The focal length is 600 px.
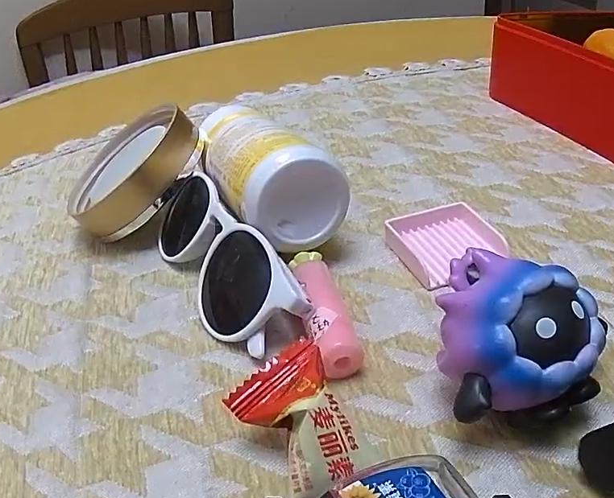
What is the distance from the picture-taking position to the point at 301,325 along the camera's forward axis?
217 mm

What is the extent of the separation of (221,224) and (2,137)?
0.33m

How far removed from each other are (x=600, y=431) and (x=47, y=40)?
120.6cm

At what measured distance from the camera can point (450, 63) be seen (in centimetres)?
49.0

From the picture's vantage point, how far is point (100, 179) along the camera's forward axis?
30.2 cm

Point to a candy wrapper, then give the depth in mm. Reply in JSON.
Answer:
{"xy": [312, 419], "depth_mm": 164}

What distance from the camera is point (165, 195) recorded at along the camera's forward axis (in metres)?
0.28

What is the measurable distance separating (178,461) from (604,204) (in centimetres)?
24.6

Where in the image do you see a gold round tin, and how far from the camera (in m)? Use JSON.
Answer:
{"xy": [134, 170], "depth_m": 0.269}

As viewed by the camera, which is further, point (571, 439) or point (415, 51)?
point (415, 51)

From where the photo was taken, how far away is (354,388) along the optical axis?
201mm

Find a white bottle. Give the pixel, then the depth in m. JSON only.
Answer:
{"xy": [280, 170], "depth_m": 0.232}

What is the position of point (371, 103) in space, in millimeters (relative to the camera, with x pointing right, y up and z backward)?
(44, 105, -423)

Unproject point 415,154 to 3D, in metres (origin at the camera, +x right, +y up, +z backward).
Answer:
(0.062, 0.057, -0.348)

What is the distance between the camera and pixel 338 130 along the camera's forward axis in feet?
1.26

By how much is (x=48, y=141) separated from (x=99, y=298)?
233mm

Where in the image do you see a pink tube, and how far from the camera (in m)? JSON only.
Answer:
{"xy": [332, 323], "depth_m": 0.206}

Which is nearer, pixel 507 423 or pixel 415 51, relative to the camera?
pixel 507 423

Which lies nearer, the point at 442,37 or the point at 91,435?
the point at 91,435

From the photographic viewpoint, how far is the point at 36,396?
213 mm

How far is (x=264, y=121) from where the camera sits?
0.28 metres
